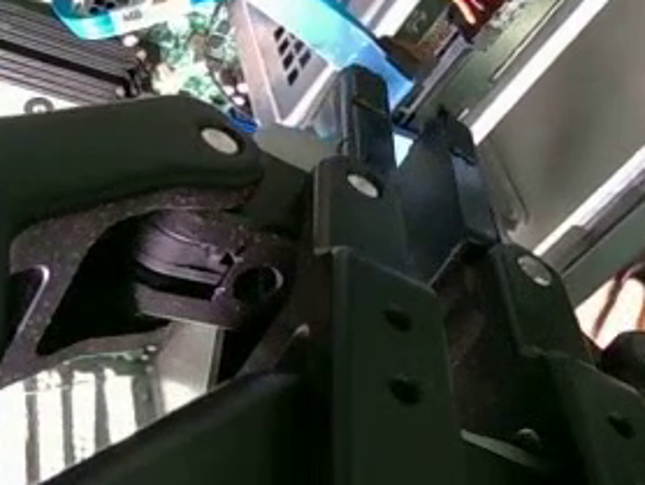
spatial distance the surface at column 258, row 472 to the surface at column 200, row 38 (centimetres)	30.5
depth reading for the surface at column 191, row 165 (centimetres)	10.3
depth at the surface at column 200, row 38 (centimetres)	36.3
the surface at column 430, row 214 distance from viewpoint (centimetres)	13.9
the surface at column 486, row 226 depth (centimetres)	13.3
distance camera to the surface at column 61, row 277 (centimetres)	9.4
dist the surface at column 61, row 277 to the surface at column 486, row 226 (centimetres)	6.4
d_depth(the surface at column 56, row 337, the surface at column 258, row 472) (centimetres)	2.3
